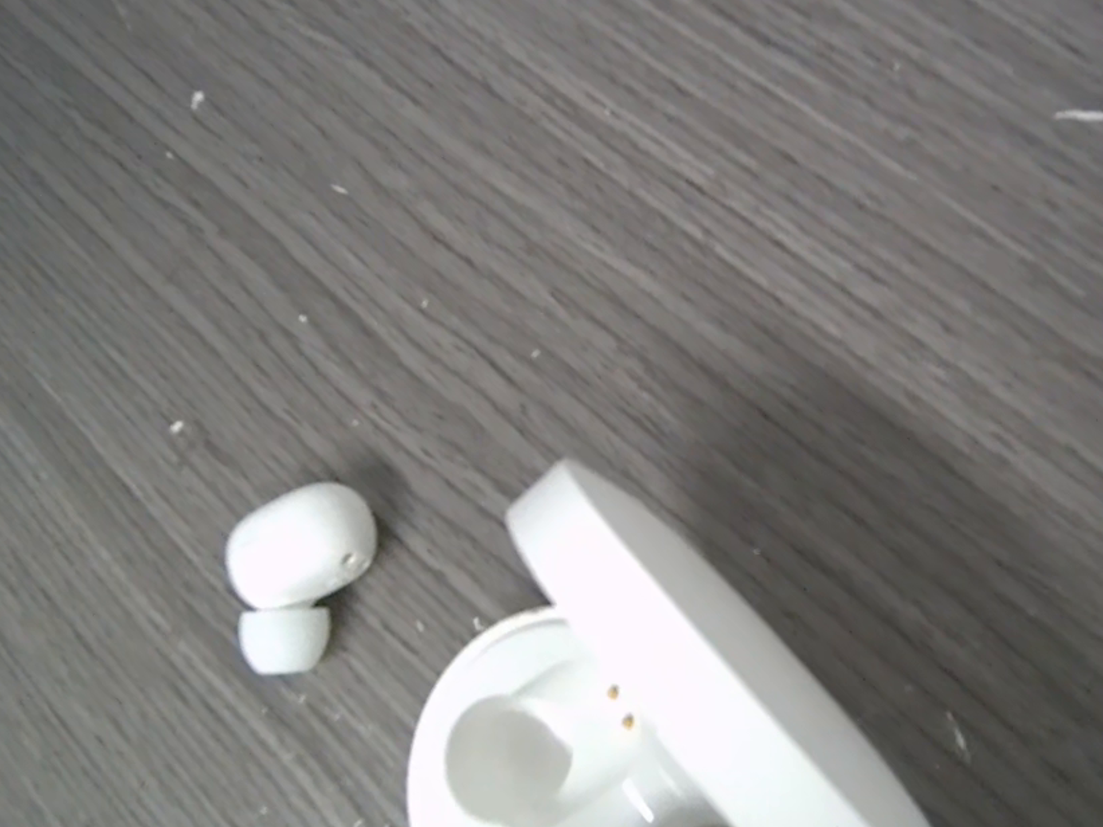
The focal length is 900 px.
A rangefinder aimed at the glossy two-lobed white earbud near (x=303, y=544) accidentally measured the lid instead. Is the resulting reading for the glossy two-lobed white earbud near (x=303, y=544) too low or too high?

too low

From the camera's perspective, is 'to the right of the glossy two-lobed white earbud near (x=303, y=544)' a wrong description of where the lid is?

no

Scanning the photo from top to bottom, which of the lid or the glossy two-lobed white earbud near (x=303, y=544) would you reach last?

the lid

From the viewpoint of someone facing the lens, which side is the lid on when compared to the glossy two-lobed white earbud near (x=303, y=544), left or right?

left

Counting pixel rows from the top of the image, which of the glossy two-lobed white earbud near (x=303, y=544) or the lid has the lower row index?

the glossy two-lobed white earbud

